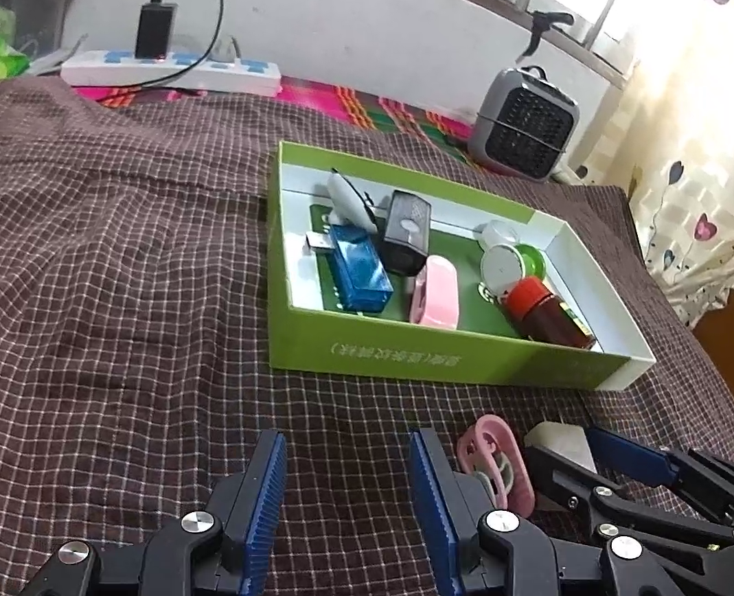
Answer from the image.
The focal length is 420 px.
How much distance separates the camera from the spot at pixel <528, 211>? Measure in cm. 31.3 cm
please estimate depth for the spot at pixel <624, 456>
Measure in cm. 17.6 cm
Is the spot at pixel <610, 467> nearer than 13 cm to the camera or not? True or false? false
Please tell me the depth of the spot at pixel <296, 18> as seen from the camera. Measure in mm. 505 mm
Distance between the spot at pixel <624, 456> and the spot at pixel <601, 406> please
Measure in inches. 2.5 in
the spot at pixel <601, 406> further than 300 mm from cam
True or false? false
